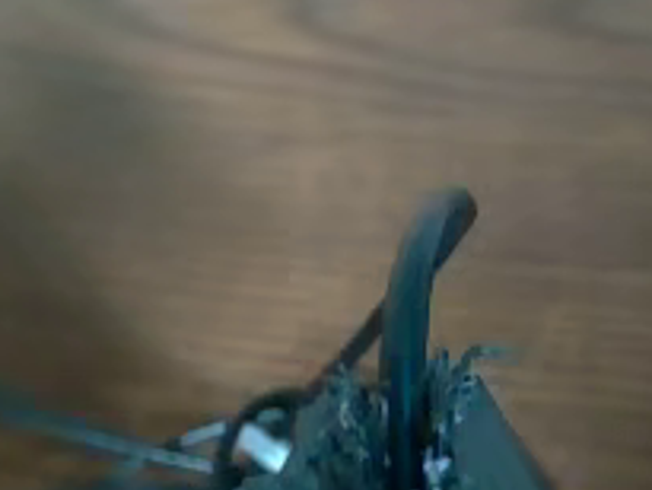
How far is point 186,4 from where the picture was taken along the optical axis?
1.463ft

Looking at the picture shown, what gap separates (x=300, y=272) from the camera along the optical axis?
37.1cm

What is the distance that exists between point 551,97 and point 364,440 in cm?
32.8

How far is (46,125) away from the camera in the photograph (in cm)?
42.2

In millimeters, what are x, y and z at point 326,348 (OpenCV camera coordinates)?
(1, 34, 356)

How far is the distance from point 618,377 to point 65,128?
0.234 meters

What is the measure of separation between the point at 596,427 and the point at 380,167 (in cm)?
12.4

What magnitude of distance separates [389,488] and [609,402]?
266mm

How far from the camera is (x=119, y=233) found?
391mm

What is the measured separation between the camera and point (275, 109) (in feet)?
1.343

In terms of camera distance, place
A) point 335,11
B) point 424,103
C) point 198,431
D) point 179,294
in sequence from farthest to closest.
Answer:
1. point 335,11
2. point 424,103
3. point 179,294
4. point 198,431

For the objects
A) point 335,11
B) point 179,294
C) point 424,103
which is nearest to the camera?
point 179,294

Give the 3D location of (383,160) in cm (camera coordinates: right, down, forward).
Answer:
(2.2, -3.2, 39.1)

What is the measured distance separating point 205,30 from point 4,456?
0.188 metres

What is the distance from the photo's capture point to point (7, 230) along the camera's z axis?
399mm

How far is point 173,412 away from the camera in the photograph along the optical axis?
0.352m

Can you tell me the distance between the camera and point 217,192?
39.4cm

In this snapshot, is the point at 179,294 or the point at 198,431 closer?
the point at 198,431

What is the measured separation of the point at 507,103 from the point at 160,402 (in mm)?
169

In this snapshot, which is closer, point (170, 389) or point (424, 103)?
point (170, 389)

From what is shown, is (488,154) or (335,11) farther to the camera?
(335,11)

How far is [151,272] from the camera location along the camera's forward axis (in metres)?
0.380

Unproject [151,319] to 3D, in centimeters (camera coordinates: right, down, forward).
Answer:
(-6.0, 2.5, 37.1)
